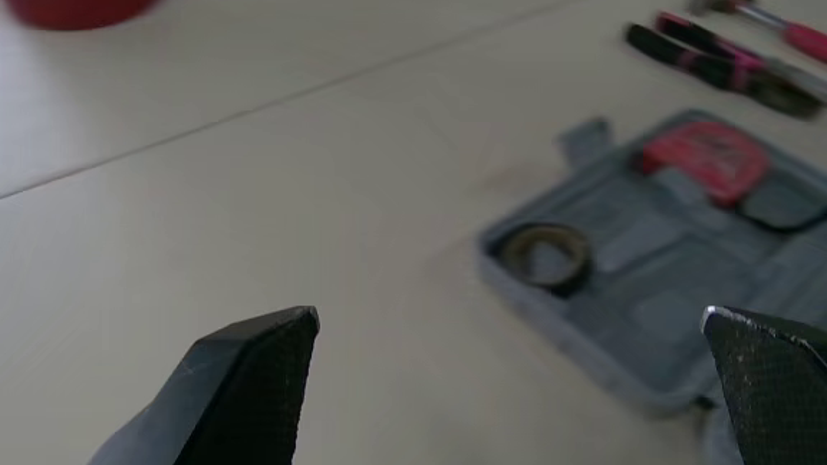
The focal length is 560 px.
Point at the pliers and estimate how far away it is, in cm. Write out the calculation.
Pixel: (722, 63)
Opposite edges: (633, 24), (823, 106)
Apparent size = √((823 − 633)² + (106 − 24)²) = 207 px
Real size ≈ 15.2 cm
Depth = focal length × real size / apparent size = 560 × 15.2 / 207 = 41.1 cm
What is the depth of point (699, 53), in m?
0.417
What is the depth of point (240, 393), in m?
0.070
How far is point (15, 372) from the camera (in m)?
0.223
